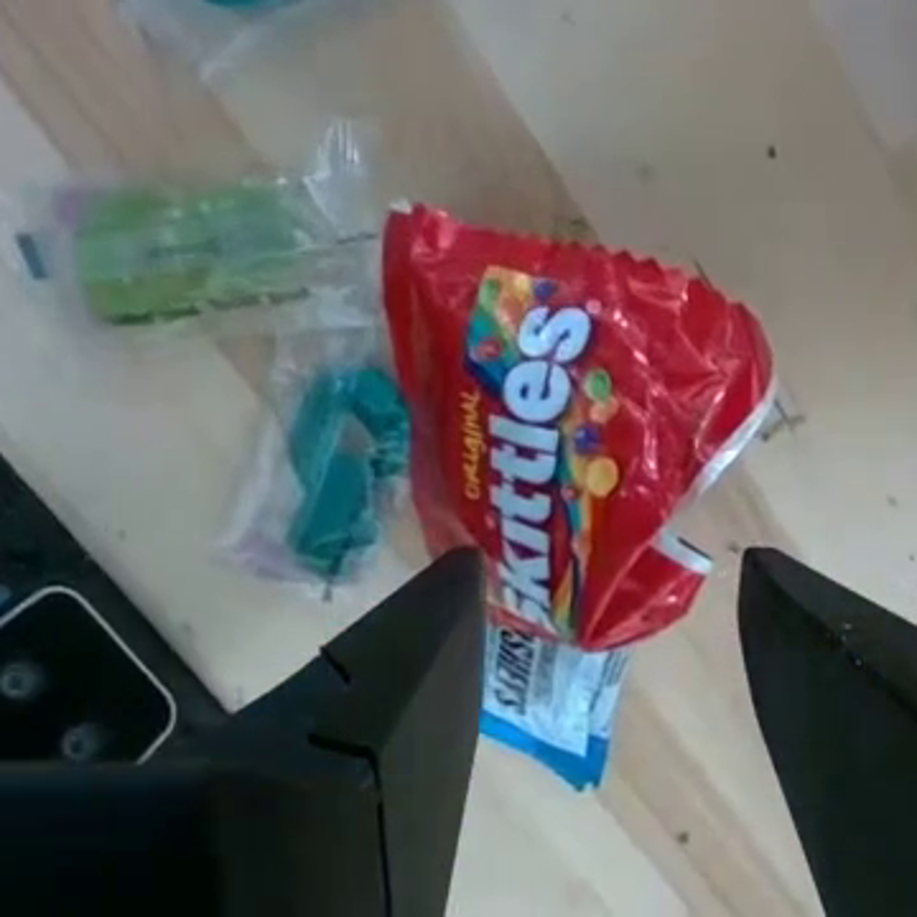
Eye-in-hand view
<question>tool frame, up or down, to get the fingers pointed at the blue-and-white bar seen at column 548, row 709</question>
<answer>Move down.</answer>
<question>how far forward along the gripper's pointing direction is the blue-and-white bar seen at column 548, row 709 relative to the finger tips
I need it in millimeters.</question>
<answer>Close to 37 millimeters.</answer>
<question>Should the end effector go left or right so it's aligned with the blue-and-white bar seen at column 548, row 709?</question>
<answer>Pretty sure it's left.</answer>
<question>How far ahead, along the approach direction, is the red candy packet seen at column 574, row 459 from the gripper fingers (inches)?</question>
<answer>0.7 inches forward.</answer>
